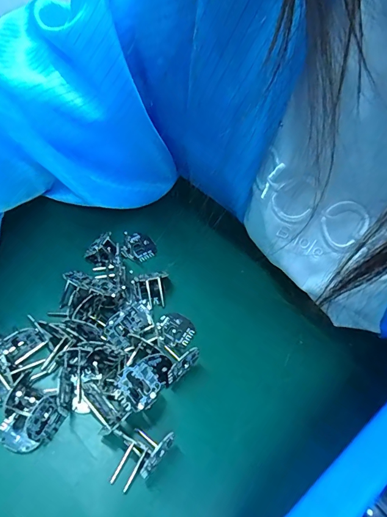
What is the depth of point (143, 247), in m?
0.278
